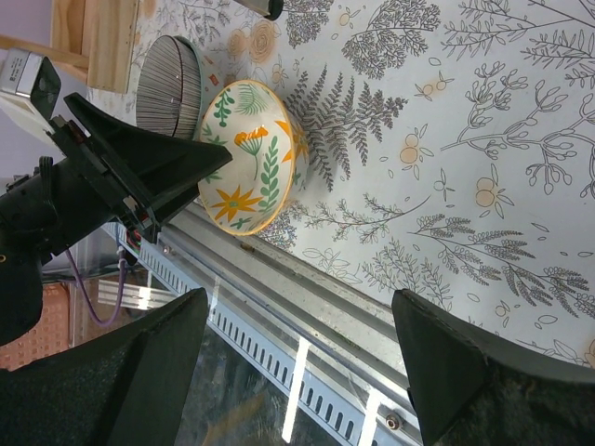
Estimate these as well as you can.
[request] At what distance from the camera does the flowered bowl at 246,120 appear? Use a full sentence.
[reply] The depth at the flowered bowl at 246,120 is 32.4 cm.
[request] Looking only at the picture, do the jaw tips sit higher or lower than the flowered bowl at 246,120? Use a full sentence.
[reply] In the picture, the jaw tips appear lower than the flowered bowl at 246,120.
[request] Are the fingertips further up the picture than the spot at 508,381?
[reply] Yes.
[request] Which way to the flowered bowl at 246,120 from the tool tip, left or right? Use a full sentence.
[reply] To bring the tool in line with the flowered bowl at 246,120, nudge it left.
